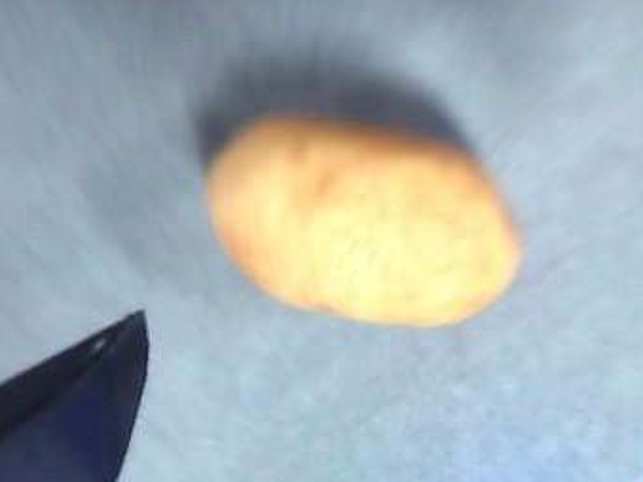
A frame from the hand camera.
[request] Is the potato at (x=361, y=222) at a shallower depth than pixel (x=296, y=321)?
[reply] Yes.
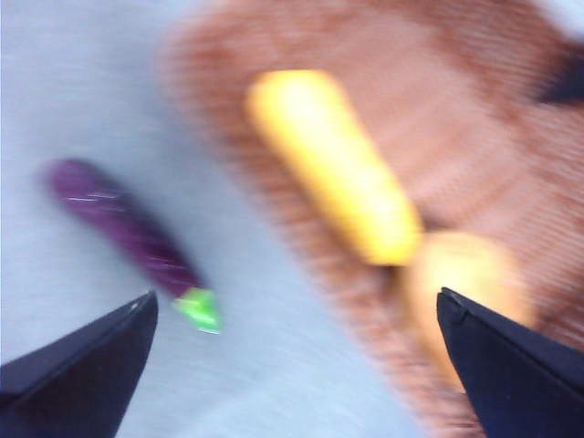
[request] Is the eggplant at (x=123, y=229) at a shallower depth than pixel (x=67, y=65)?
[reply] Yes.
